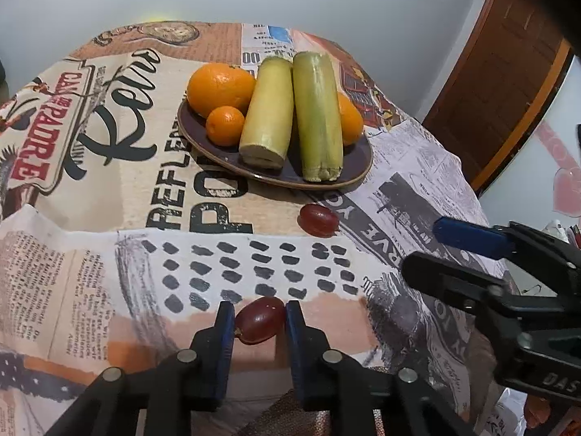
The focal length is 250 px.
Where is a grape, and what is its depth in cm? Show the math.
Pixel: (259, 320)
Edge pixels: (250, 302), (269, 339)
Apparent span = sqrt((269 - 250)^2 + (339 - 302)^2) = 42 px
Actual span: about 2.1 cm
Depth = focal length * actual span / apparent span = 250 * 2.1 / 42 = 12.5 cm
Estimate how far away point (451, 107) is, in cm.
137.4
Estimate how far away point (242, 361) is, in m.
0.115
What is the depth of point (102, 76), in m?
0.246
